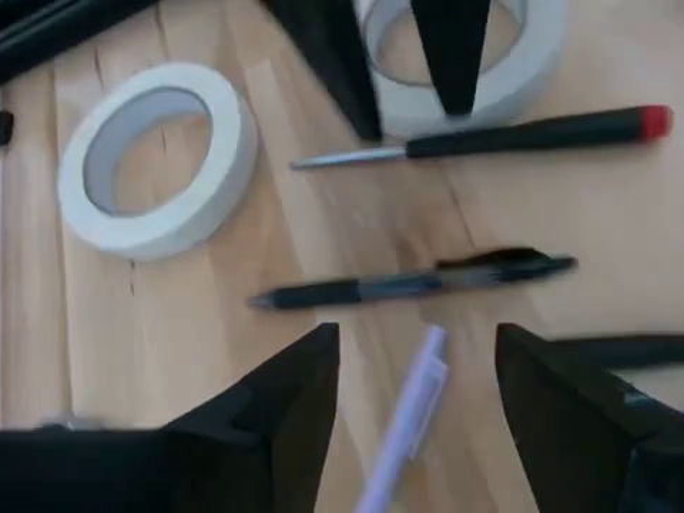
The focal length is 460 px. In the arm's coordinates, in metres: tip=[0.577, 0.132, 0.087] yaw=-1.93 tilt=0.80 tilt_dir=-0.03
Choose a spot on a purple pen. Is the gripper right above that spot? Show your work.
Purple pen: pixel (411, 392)
Spot straight below the gripper: (468, 380)
Error right in the image ≈ -0.022 m
Error up in the image ≈ -0.005 m
Image right, in the arm's axes = (cos(yaw), sin(yaw)) = (cos(-1.93), sin(-1.93)) = (-0.352, -0.936)
Image up, in the arm's axes = (-sin(yaw), cos(yaw)) = (0.936, -0.352)
Move = error right * image right + error up * image up = -0.022 * (-0.352, -0.936) + (-0.005) * (0.936, -0.352) = (0.003, 0.022) m
Target = tip + move = (0.577, 0.132) + (0.003, 0.022) = (0.580, 0.154) m
Length of the move = sqrt(0.003^2 + 0.022^2) = 0.022 m
Lined up (within 0.02 m)? 0.022 >= 0.02, so no
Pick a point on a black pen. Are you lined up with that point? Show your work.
Black pen: pixel (401, 280)
Spot straight below the gripper: (468, 380)
Error right in the image ≈ -0.024 m
Error up in the image ≈ 0.042 m
Image right, in the arm's axes = (cos(yaw), sin(yaw)) = (cos(-1.93), sin(-1.93)) = (-0.352, -0.936)
Image up, in the arm's axes = (-sin(yaw), cos(yaw)) = (0.936, -0.352)
Move = error right * image right + error up * image up = -0.024 * (-0.352, -0.936) + 0.042 * (0.936, -0.352) = (0.048, 0.008) m
Target = tip + move = (0.577, 0.132) + (0.048, 0.008) = (0.625, 0.140) m
Length of the move = sqrt(0.048^2 + 0.008^2) = 0.049 m
Lined up (within 0.02 m)? 0.049 >= 0.02, so no
